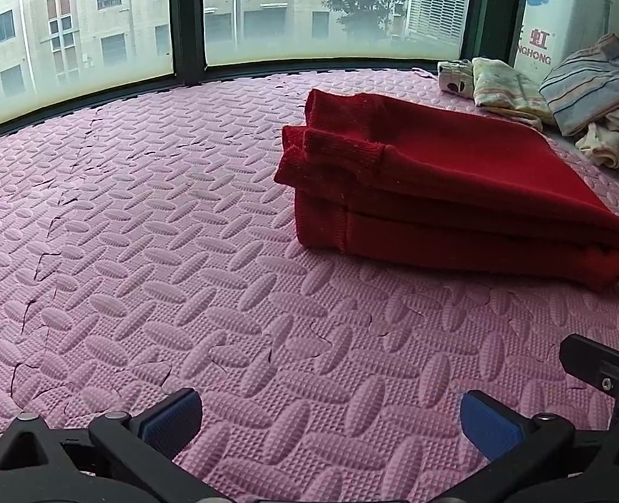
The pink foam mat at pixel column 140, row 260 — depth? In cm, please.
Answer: 26.4
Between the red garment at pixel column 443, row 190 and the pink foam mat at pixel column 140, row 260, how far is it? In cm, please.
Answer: 20.3
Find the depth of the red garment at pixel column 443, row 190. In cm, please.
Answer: 22.2
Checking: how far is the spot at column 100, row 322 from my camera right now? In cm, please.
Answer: 21.7
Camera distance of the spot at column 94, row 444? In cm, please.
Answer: 7.9
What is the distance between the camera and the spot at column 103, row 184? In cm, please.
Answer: 35.9
